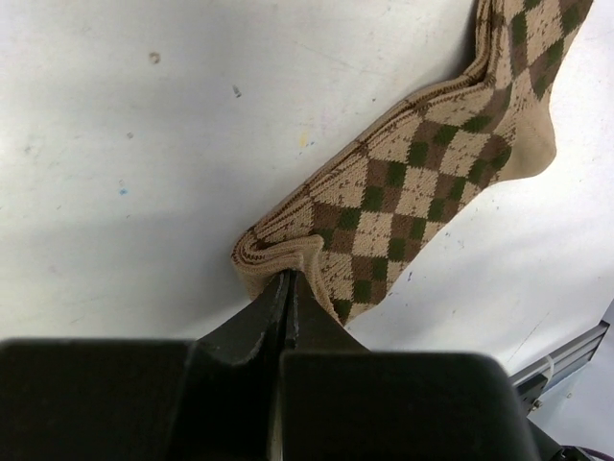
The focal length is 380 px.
Question: Is the gap between the camera and point (46, 347) smaller than 14 mm? Return a boolean.
Answer: False

Question: what's the real distance point (119, 195) to point (468, 163)
Report lengths in mm. Tell me briefly.
Answer: About 156 mm apart.

Question: Point (580, 159) to point (250, 176), how far? Report lengths in mm. Tell me briefly.
Answer: About 263 mm, straight-line.

Question: Tell me how far into the scene point (580, 159) sits, measured from the camera. Report lengths in mm. Tell me briefly.
Answer: Somewhere near 273 mm.

Question: Let me know the depth of point (119, 195). Report lengths in mm. Tell me briefly.
Answer: 115 mm from the camera.

